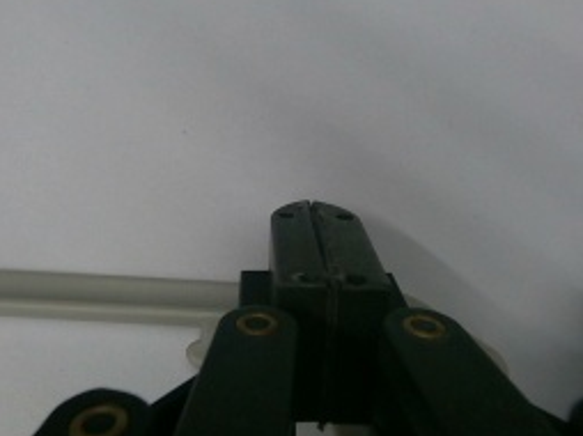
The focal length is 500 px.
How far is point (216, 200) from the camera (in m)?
0.127
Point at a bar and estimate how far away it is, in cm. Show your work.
Pixel: (3, 283)
Edges: (5, 315), (7, 271)
Span in the image = sqrt((7 - 5)^2 + (315 - 271)^2) = 44 px
True span ≈ 1.1 cm
Depth = focal length * true span / span in the image = 500 * 1.1 / 44 = 12.5 cm
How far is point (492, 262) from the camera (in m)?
0.120
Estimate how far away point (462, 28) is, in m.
0.138
